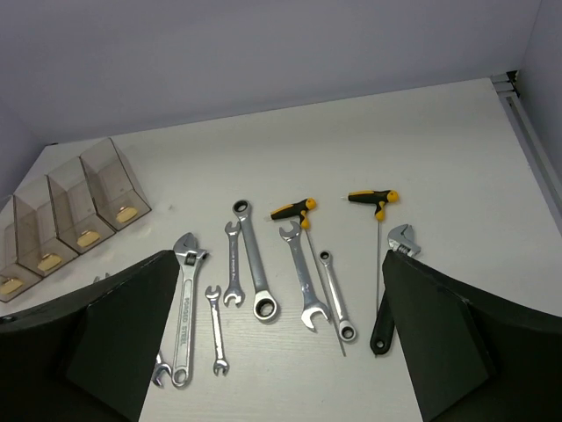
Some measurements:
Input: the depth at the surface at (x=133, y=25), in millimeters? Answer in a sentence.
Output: From the lens, the surface at (x=133, y=25) is about 678 mm away.
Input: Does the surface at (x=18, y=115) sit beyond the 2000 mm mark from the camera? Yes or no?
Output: no
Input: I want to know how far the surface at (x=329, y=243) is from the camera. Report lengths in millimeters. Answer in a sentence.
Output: The distance from the camera to the surface at (x=329, y=243) is 530 mm.
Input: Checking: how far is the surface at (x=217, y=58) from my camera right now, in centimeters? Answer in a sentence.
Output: The surface at (x=217, y=58) sits 72 cm from the camera.
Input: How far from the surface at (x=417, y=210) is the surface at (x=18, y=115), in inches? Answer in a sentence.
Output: From the surface at (x=18, y=115) to the surface at (x=417, y=210) it is 40 in.
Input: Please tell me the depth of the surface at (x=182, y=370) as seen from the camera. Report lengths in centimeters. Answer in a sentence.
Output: Measured from the camera, the surface at (x=182, y=370) is 47 cm away.
